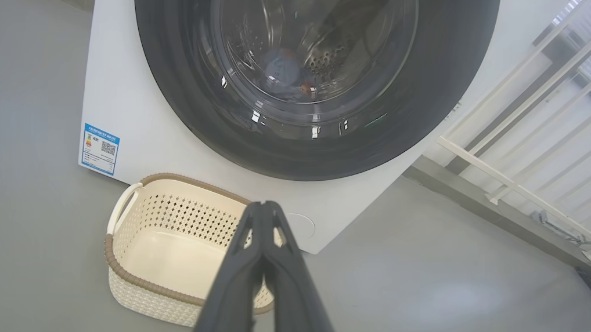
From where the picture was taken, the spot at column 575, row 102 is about 128.1 cm away.
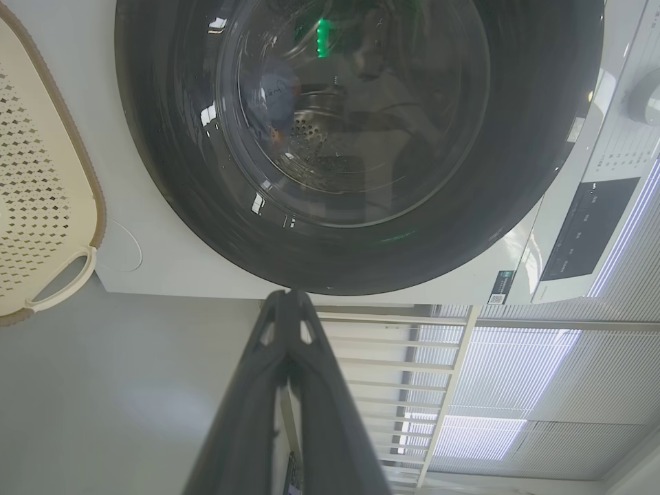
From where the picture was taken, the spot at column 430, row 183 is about 40.7 cm away.
